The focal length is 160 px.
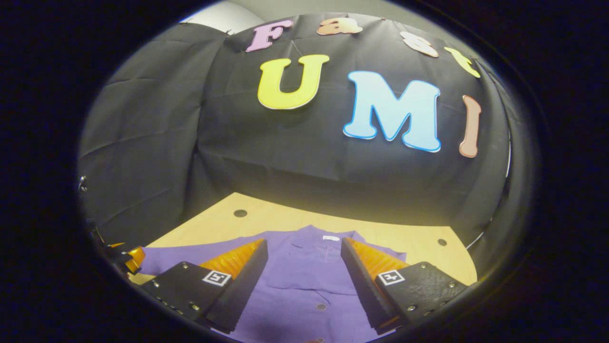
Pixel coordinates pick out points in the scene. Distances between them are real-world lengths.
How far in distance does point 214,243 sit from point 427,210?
79.9 cm

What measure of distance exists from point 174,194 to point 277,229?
2.649ft

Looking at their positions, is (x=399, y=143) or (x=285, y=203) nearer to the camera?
(x=399, y=143)

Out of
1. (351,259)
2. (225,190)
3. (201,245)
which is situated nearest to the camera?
(351,259)

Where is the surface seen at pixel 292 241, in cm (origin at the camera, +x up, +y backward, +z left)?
(-22.2, -41.2, 3.6)

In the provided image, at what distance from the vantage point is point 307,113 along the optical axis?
1.686 ft

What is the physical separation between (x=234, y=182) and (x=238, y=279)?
27.17 inches

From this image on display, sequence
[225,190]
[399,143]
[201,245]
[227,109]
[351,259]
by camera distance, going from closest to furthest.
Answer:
[351,259] → [201,245] → [399,143] → [227,109] → [225,190]

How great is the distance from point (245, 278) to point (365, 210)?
559 mm

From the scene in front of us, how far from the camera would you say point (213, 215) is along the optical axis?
0.49 metres

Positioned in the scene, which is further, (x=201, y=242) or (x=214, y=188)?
(x=214, y=188)

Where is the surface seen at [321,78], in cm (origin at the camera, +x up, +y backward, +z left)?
(40.7, -46.4, -6.2)

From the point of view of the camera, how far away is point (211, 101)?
0.63 m

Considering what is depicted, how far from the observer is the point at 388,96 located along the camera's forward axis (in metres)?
0.41

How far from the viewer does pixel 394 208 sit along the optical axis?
0.52 m

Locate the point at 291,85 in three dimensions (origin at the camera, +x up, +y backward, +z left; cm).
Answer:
(39.8, -49.9, 5.3)

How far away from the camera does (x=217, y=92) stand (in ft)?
2.07

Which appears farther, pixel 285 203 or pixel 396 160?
pixel 285 203

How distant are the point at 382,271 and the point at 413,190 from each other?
539 mm

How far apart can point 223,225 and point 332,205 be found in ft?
1.36

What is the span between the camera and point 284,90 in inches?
20.17

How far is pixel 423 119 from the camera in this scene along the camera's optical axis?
37.6 centimetres

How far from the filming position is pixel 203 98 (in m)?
0.66
